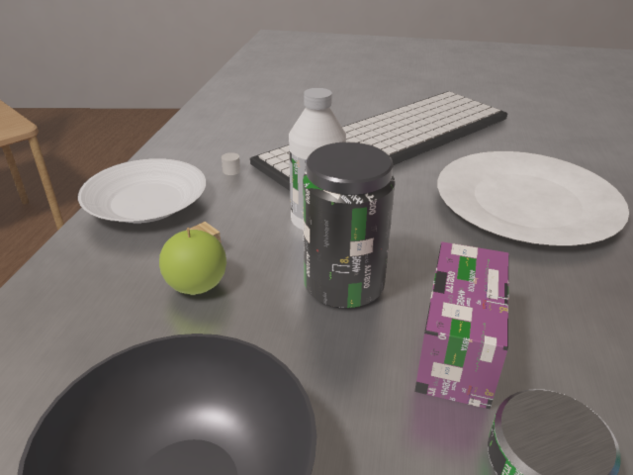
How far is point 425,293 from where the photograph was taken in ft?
1.84

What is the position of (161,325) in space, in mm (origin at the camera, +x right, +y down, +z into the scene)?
(-149, 84, 523)

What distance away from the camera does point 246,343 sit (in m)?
0.42

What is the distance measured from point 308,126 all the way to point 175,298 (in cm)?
22.9

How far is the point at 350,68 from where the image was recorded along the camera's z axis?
114.3 centimetres

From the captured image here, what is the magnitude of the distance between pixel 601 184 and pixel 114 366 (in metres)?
0.64

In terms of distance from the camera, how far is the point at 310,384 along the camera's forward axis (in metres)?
0.47

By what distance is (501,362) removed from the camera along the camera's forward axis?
413 mm

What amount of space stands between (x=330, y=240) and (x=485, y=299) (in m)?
0.14

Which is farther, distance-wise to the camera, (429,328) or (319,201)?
(319,201)

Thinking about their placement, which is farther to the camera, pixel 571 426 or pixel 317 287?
pixel 317 287

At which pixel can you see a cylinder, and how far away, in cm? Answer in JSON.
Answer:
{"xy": [230, 163], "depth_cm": 75.5}

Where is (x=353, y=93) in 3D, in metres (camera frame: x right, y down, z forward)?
(0.070, -0.272, 1.026)

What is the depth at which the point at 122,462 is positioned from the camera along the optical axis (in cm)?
39.8

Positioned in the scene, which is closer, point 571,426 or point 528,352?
point 571,426

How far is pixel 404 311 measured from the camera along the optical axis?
1.772 feet

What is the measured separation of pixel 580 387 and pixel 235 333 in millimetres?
307

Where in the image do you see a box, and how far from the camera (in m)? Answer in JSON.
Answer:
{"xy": [466, 326], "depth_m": 0.421}

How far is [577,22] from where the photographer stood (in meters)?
2.88
